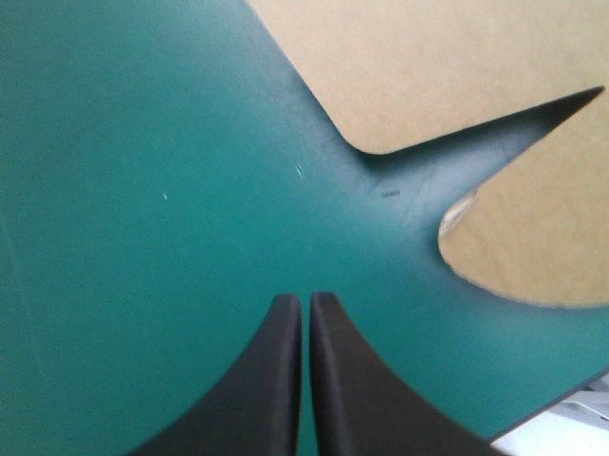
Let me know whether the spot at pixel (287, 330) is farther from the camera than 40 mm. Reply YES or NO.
YES
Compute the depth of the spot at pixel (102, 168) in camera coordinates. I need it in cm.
Looks like 28.4 cm.
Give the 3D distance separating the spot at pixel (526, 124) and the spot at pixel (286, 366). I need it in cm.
It comes to 20.3 cm.
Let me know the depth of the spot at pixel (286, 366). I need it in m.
Maybe 0.083 m.
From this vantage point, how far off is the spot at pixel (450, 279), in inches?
9.3 in from the camera.
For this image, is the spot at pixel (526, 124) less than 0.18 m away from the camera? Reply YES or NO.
NO
